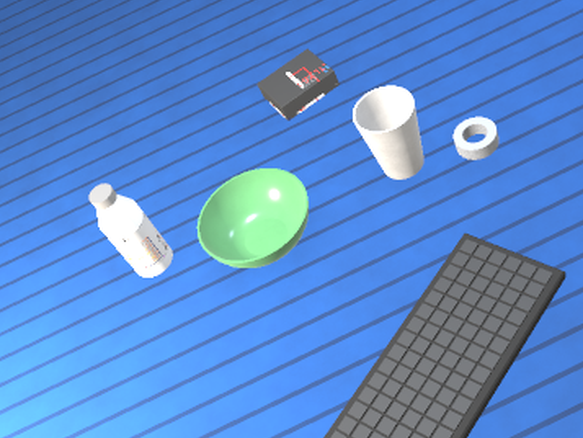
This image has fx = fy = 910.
ok so the box near (298,84) and the surface at (387,409), which one is further away from the camera in this shot the box near (298,84)
Along the viewing direction, how far away is the cup near (396,143)? 42.6 inches
Please verify whether the lens is less than 80 inches from the bottle near (131,231). yes
Need depth of the bowl near (253,218) from the camera. 46.6 inches
how far away is the surface at (253,33) from the camera in this shot 56.3 inches
Work out how much farther the surface at (195,123) lies from the camera than the surface at (400,146) does. 10.1 inches
